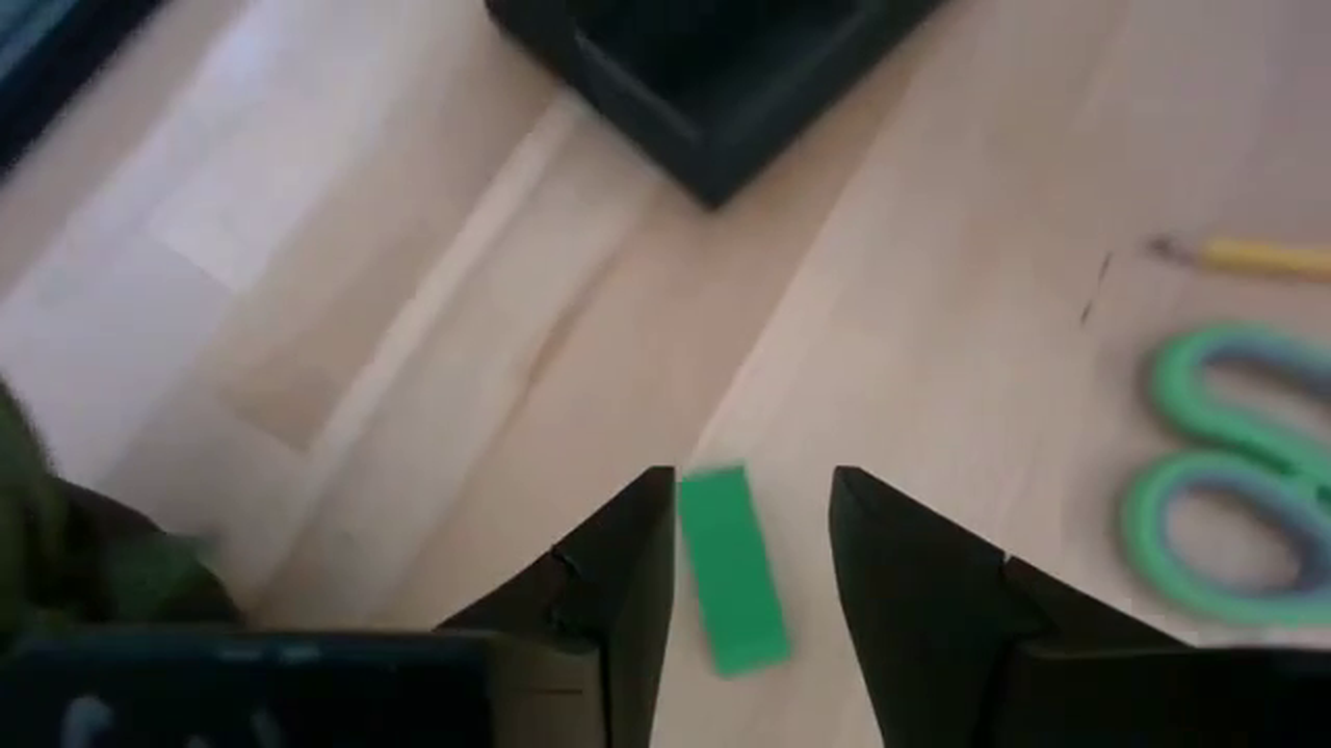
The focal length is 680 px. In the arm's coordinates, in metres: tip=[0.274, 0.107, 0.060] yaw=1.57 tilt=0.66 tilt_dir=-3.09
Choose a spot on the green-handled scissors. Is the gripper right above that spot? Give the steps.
Green-handled scissors: pixel (1263, 464)
Going straight down, the gripper lands at: (722, 531)
Offset right in the image ≈ 0.133 m
Offset up in the image ≈ 0.016 m
Image right, in the arm's axes = (cos(yaw), sin(yaw)) = (cos(1.57), sin(1.57)) = (0.001, 1.000)
Image up, in the arm's axes = (-sin(yaw), cos(yaw)) = (-1.000, 0.001)
Move = offset right · image right + offset up · image up = 0.133 · (0.001, 1.000) + 0.016 · (-1.000, 0.001) = (-0.016, 0.133) m
New position = tip + move = (0.274, 0.107) + (-0.016, 0.133) = (0.258, 0.240) m
Length of the move = √((-0.016)² + 0.133²) = 0.134 m
Lined up (within 0.02 m)? 0.134 ≥ 0.02, so no
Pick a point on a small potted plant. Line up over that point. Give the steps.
Small potted plant: pixel (98, 570)
Going straight down, the gripper lands at: (722, 531)
Offset right in the image ≈ -0.114 m
Offset up in the image ≈ -0.011 m
Image right, in the arm's axes = (cos(yaw), sin(yaw)) = (cos(1.57), sin(1.57)) = (0.001, 1.000)
Image up, in the arm's axes = (-sin(yaw), cos(yaw)) = (-1.000, 0.001)
Move = offset right · image right + offset up · image up = -0.114 · (0.001, 1.000) + (-0.011) · (-1.000, 0.001) = (0.011, -0.114) m
New position = tip + move = (0.274, 0.107) + (0.011, -0.114) = (0.285, -0.007) m
Length of the move = √(0.011² + (-0.114)²) = 0.115 m
Lined up already (within 0.02 m)? 0.115 ≥ 0.02, so no
